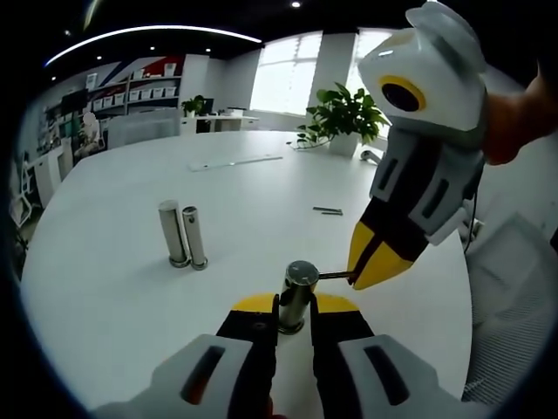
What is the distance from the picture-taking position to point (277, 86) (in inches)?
122.89

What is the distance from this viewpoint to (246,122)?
2921mm

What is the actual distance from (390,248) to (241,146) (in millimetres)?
654

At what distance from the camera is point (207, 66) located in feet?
11.567

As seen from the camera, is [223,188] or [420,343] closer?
[420,343]

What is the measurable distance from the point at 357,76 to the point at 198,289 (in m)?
3.006

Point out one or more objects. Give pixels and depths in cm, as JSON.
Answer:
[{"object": "upright metal pin", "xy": [298, 292], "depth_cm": 10.0}]

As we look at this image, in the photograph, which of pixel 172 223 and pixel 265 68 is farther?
pixel 265 68

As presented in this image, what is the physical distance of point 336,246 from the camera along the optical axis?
0.756 feet

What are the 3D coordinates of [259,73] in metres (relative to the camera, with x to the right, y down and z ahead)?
(-0.757, -3.225, 3.328)

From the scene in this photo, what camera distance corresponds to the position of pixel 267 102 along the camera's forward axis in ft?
11.184

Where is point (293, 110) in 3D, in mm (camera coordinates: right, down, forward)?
(25, -1906, 3051)

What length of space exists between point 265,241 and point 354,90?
2.828 metres

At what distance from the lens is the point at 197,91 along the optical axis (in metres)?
3.709

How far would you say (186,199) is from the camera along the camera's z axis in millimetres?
262

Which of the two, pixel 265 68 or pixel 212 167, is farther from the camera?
pixel 265 68

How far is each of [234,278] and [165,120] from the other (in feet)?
3.251

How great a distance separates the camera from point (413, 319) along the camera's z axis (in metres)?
0.137
